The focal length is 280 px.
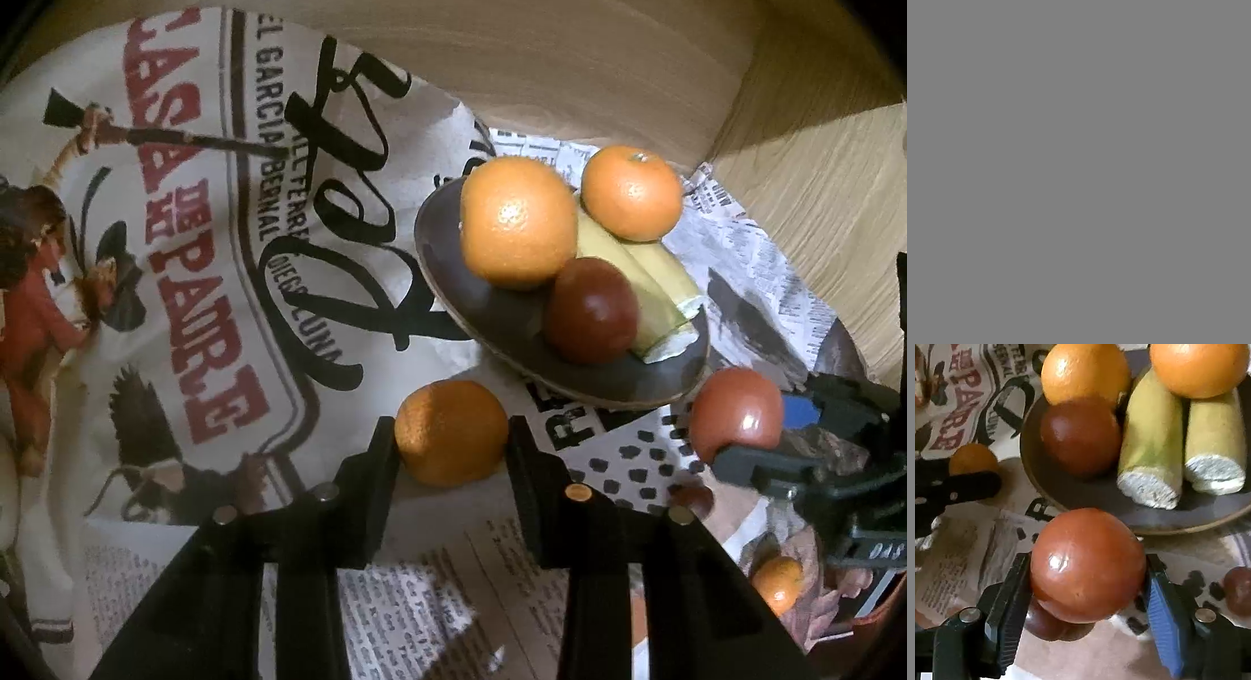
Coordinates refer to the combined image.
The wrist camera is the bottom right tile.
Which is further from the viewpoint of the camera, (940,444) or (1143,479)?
(940,444)

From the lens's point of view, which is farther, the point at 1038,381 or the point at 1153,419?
the point at 1038,381

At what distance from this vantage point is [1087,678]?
118mm

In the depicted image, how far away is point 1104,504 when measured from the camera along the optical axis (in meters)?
0.161

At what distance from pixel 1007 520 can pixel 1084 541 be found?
0.339 ft

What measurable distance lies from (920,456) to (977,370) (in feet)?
0.377

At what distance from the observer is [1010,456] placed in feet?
0.720

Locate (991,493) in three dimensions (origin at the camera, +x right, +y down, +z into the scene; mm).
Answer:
(-62, -12, 184)

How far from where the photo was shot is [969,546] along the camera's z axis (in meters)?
0.180

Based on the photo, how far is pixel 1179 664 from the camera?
0.208 feet

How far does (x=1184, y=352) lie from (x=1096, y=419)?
63mm

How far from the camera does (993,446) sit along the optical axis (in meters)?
0.232

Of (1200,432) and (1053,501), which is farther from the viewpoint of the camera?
(1053,501)

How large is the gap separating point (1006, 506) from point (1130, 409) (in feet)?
0.347

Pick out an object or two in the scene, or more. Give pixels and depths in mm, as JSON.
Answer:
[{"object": "dark red tomato", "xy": [1080, 436], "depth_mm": 152}]

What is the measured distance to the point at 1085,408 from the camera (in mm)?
152

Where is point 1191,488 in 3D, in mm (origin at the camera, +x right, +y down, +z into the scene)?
(63, -13, 157)

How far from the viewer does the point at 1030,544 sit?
173 mm
